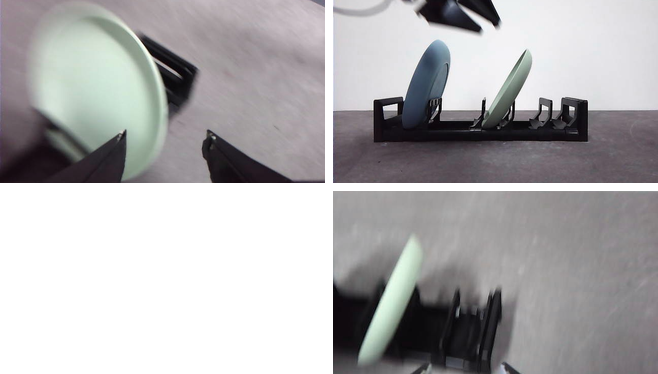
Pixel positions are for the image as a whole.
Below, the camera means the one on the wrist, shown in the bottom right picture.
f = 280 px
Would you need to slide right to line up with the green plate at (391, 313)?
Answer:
No.
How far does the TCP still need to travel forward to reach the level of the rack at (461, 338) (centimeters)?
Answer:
Roughly 29.8 centimeters.
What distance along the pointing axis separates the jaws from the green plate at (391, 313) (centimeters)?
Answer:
Approx. 18.4 centimeters.
